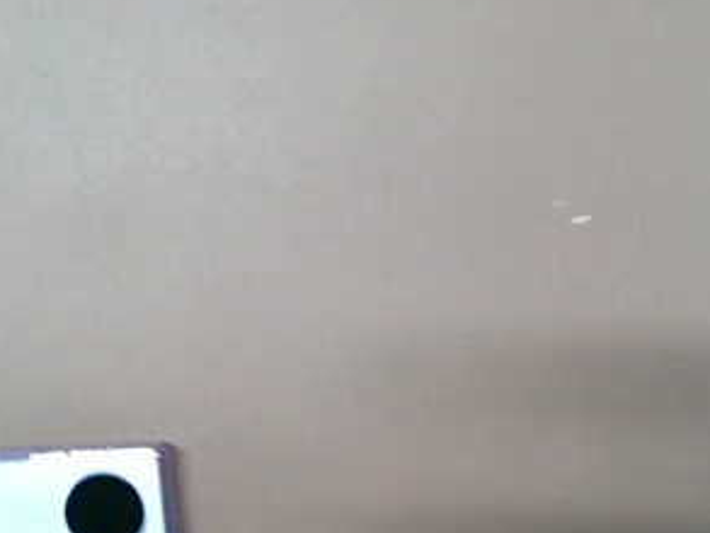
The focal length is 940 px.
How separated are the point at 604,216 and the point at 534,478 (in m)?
0.101

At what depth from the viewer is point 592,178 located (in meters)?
0.339

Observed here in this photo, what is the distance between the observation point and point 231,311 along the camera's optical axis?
0.358m

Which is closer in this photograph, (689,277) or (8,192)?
(689,277)

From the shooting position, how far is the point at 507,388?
34.7 cm

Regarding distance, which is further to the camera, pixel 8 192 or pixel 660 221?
pixel 8 192

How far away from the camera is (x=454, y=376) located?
1.145 ft

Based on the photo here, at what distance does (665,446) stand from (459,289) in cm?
9.7

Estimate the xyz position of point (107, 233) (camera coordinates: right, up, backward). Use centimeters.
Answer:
(-9.4, 1.2, -36.2)

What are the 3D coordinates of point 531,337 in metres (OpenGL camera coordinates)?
(0.066, -0.027, -0.345)

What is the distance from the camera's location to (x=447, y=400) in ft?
1.147

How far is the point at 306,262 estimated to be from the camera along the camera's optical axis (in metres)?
0.353

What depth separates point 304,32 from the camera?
349 millimetres

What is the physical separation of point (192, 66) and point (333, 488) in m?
0.167

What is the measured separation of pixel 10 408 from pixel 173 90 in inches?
5.51

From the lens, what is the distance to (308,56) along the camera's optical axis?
13.75 inches

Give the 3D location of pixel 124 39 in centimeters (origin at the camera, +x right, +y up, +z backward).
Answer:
(-8.5, 8.4, -35.7)

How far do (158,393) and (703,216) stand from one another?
0.214 metres

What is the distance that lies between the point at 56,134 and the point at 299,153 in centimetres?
9.3

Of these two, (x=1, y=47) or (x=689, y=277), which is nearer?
(x=689, y=277)

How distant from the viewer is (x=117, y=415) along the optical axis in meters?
0.366
